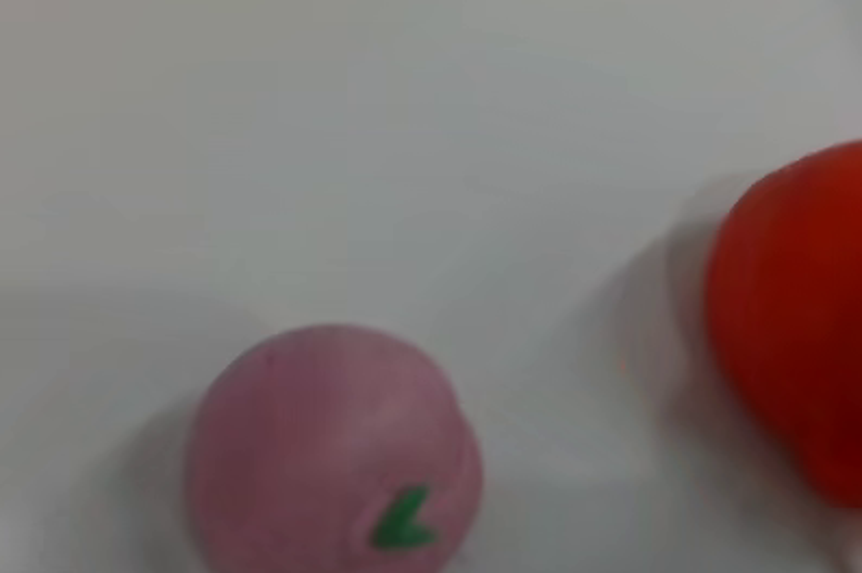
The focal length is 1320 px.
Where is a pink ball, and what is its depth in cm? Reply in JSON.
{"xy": [335, 461], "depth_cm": 26.3}
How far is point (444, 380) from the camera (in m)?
0.279
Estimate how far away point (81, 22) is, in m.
0.342
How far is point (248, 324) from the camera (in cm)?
32.1
